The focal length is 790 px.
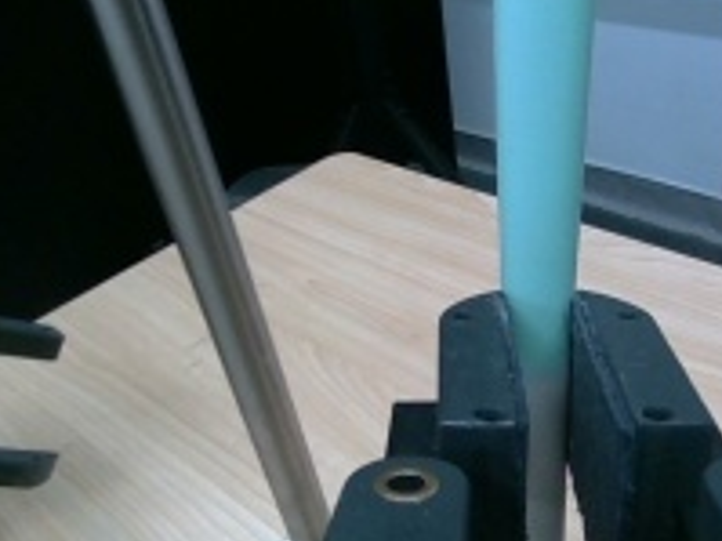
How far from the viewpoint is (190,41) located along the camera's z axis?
61.52 inches

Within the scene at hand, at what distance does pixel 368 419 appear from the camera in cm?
50.9

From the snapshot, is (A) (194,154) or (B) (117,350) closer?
(A) (194,154)

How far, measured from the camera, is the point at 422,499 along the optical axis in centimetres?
6.6

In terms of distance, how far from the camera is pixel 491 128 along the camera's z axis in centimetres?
193.6

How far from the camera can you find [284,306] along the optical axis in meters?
0.636

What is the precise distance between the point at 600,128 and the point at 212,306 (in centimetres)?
158.9

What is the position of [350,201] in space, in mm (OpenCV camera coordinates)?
(-8, -65, 761)

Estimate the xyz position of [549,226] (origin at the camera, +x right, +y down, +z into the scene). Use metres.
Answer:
(0.022, -0.005, 0.090)

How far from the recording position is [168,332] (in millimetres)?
639

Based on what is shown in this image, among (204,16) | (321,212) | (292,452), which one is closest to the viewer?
(292,452)

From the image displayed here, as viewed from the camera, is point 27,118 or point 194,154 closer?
point 194,154

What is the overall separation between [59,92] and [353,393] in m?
1.045

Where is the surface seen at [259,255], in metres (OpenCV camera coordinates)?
(-0.085, -0.012, 0.707)

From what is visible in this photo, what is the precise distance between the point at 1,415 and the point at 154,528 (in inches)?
7.26

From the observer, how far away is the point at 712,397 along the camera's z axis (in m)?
0.460

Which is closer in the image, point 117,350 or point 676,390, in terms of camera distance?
point 676,390

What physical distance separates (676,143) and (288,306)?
4.030ft

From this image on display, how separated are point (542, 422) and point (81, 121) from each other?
1.438 metres

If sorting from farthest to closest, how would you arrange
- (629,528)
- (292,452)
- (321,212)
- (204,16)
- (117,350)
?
(204,16), (321,212), (117,350), (292,452), (629,528)

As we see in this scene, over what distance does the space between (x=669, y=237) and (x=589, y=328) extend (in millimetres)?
1668

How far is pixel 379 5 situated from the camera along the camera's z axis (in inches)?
63.65

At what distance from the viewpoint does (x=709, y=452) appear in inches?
2.80
